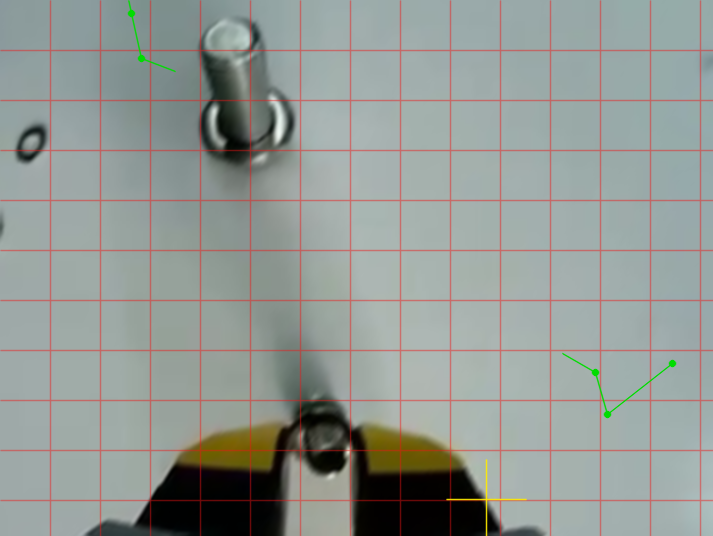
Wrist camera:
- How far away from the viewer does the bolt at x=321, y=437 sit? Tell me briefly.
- The bolt at x=321, y=437 sits 122 millimetres from the camera.
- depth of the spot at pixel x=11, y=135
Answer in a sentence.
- From the viewpoint of this photo, the spot at pixel x=11, y=135 is 157 millimetres away.
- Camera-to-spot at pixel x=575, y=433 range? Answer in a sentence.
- The range from the camera to the spot at pixel x=575, y=433 is 166 millimetres.
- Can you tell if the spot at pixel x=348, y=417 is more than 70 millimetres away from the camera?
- Yep
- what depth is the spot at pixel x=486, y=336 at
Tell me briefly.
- The spot at pixel x=486, y=336 sits 168 millimetres from the camera.
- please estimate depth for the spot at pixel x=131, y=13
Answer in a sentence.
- From the lens, the spot at pixel x=131, y=13 is about 176 millimetres away.
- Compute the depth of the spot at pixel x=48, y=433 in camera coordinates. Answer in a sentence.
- The camera's distance to the spot at pixel x=48, y=433 comes out to 138 millimetres.
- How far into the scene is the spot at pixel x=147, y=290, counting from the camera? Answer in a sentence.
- The distance between the lens and the spot at pixel x=147, y=290 is 155 millimetres.
